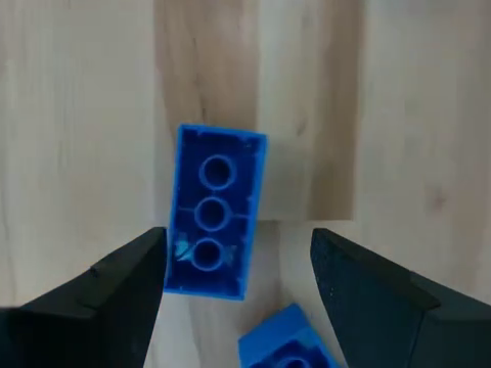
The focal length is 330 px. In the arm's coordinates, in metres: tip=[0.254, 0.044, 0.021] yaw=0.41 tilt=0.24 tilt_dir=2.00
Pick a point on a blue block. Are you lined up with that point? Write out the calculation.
Blue block: at (213, 209)
Spot straight below the gripper: (243, 237)
Error right in the picture ≈ -0.011 m
Error up in the picture ≈ 0.010 m
Picture right, in the arm's axes = (cos(yaw), sin(yaw)) = (cos(0.41), sin(0.41)) = (0.917, 0.399)
Picture up, in the arm's axes = (-sin(yaw), cos(yaw)) = (-0.399, 0.917)
Move = error right · picture right + error up · picture up = -0.011 · (0.917, 0.399) + 0.010 · (-0.399, 0.917) = (-0.014, 0.005) m
Target = tip + move = (0.254, 0.044) + (-0.014, 0.005) = (0.240, 0.049) m
Distance to move = √((-0.014)² + 0.005²) = 0.015 m
Lined up (within 0.02 m)? 0.015 < 0.02, so yes
